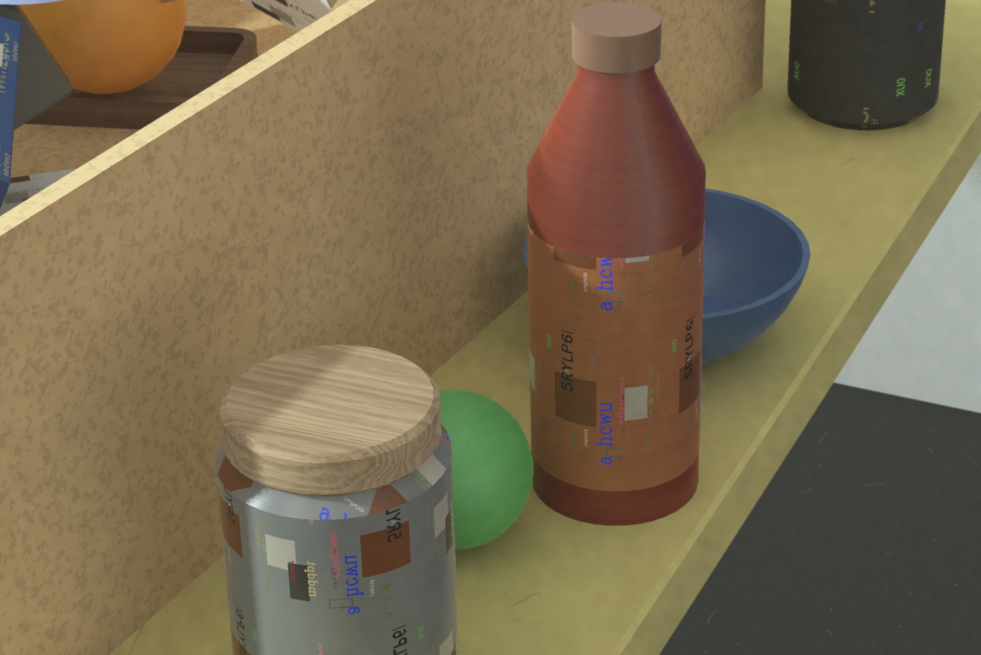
<question>Quick one: depth of the bottle at (615, 283)?</question>
<answer>Roughly 82.2 cm</answer>
<question>Quick one: depth of the jar at (337, 507)?</question>
<answer>Roughly 70.7 cm</answer>
<question>Quick one: depth of the spot at (200, 207)?</question>
<answer>Roughly 79.7 cm</answer>
<question>Quick one: depth of the spot at (445, 139)?</question>
<answer>Roughly 93.1 cm</answer>
<question>Quick one: depth of the spot at (135, 1)?</question>
<answer>Roughly 113.1 cm</answer>
<question>Quick one: depth of the spot at (322, 505)?</question>
<answer>Roughly 70.7 cm</answer>
<question>Is the spot at (367, 558) out past 90 cm from the camera?</question>
<answer>Nope</answer>
<question>Need depth of the spot at (103, 448) from the camera.</question>
<answer>Roughly 78.1 cm</answer>
